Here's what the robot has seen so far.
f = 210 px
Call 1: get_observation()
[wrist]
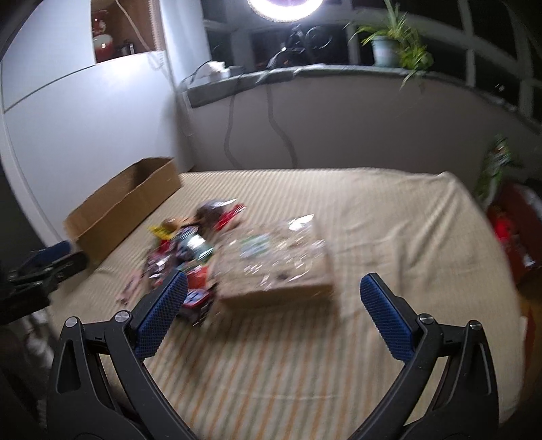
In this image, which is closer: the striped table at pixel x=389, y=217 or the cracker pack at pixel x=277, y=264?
the cracker pack
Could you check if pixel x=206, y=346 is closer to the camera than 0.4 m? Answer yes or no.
yes
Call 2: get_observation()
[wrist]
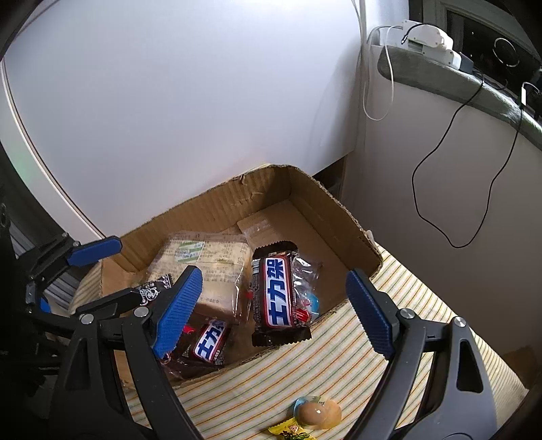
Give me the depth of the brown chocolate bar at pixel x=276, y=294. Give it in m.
0.131 m
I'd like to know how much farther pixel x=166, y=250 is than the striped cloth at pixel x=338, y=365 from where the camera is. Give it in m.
0.047 m
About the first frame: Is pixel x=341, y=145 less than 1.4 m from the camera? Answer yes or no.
yes
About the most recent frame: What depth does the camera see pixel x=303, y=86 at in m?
0.324 m
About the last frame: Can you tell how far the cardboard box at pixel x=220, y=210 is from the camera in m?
0.242 m
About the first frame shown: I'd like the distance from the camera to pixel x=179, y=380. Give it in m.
0.124 m
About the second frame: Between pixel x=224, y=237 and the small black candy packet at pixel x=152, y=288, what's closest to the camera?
the small black candy packet at pixel x=152, y=288
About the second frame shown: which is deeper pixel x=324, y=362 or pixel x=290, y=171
pixel x=290, y=171
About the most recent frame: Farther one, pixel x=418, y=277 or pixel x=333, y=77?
pixel x=418, y=277
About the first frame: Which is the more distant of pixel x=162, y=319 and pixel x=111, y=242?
pixel x=111, y=242
